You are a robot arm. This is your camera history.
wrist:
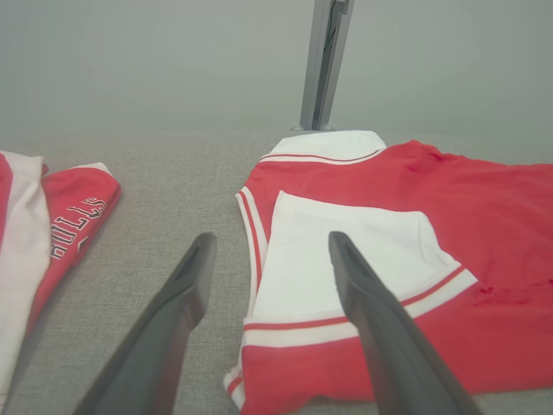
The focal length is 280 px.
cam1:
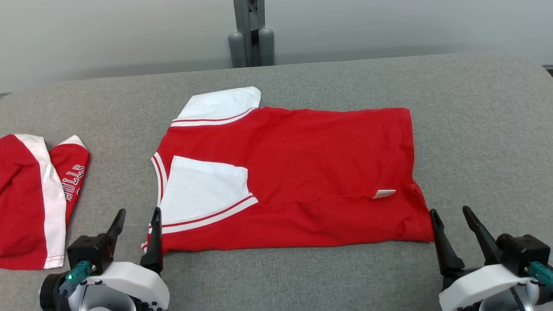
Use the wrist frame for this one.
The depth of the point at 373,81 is 635 mm.
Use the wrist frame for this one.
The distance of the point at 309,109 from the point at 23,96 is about 625 mm.
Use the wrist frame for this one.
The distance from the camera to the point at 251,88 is 622 mm.
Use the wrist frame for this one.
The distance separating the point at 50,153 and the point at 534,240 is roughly 507 mm.
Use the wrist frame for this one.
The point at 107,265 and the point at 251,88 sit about 521 mm from each other.
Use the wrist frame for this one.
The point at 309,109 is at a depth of 668 mm.
